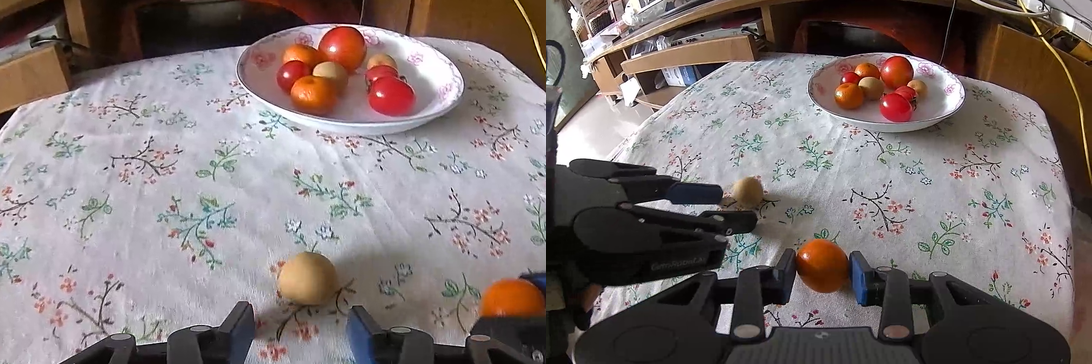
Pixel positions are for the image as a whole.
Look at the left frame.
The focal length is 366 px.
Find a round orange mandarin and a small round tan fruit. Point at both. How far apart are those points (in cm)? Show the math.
Round orange mandarin: pixel (512, 298), depth ≈ 14.1 cm
Small round tan fruit: pixel (308, 278), depth ≈ 15.9 cm
Gap in the image plane ≈ 9.1 cm
Depth gap = 15.9 − 14.1 = 1.8 cm
Straight-line distance = √(gap in the image plane² + depth gap²) = √(9.1² + 1.8²) = 9.3 cm
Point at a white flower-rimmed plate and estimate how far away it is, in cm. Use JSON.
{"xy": [443, 69], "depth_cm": 27.4}
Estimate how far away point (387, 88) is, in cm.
24.4
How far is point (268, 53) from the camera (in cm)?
29.4
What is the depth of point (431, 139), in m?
0.26
